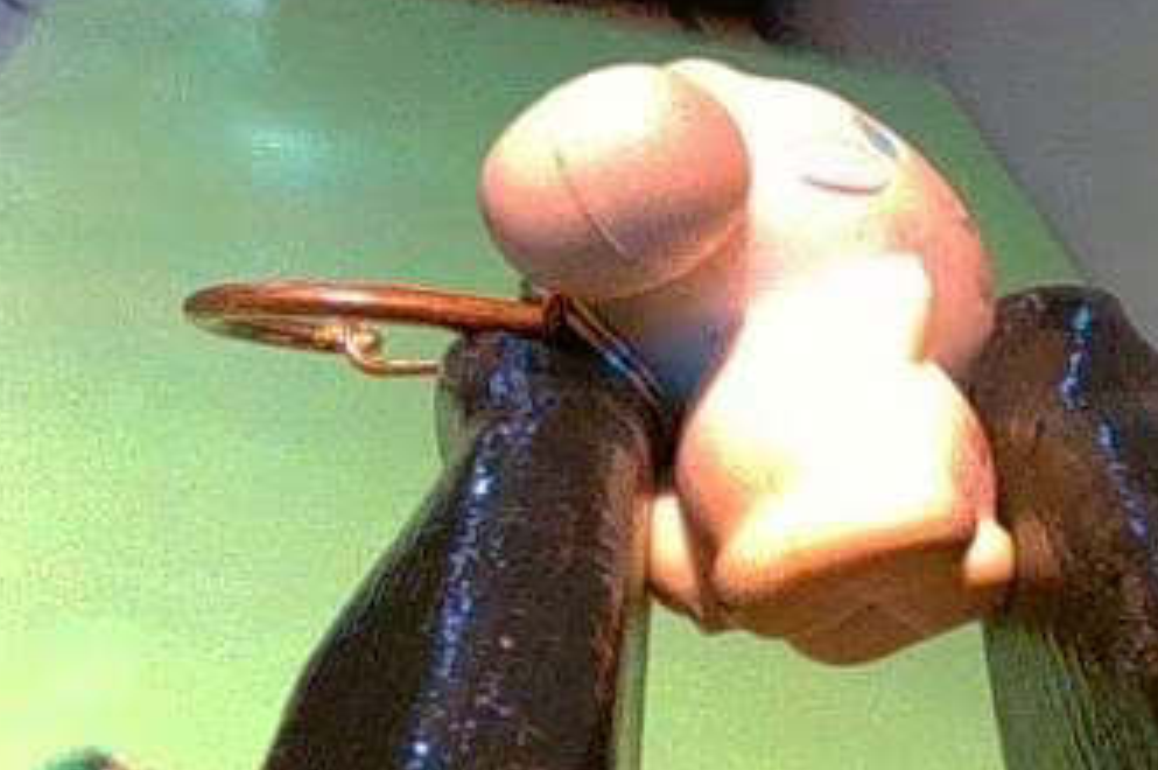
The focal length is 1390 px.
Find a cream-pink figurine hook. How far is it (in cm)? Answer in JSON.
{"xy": [774, 246], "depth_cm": 9.4}
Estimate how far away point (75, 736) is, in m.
0.277
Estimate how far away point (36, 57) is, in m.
0.539
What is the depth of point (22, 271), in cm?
41.3
